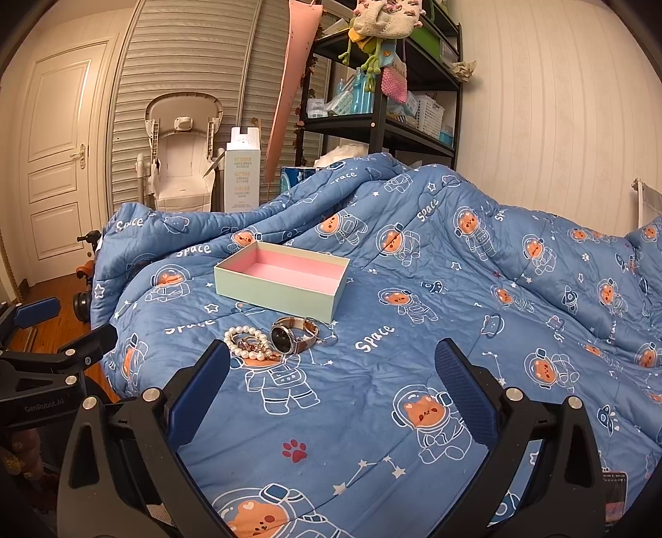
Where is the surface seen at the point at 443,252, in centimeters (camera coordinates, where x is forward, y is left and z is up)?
(55.8, -26.6, 3.4)

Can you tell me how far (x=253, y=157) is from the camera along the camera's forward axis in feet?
2.387

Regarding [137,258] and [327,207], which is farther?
[327,207]

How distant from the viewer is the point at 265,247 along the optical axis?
51.2 cm

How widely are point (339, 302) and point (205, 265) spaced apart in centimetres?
27.2

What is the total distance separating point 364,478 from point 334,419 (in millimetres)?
69

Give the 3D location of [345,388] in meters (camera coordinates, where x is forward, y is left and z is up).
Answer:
(0.253, -0.016, -0.132)

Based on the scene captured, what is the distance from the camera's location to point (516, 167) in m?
1.050

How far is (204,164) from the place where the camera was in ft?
4.272

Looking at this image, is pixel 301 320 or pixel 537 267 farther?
pixel 537 267

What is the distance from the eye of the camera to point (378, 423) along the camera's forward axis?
0.212 meters

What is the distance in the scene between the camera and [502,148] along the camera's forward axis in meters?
1.084

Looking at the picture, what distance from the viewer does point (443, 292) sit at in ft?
1.616

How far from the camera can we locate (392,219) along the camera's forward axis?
560mm

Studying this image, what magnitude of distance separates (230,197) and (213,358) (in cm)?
76.4

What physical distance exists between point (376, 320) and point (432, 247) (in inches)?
10.89

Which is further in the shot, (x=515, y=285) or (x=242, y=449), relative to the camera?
(x=515, y=285)
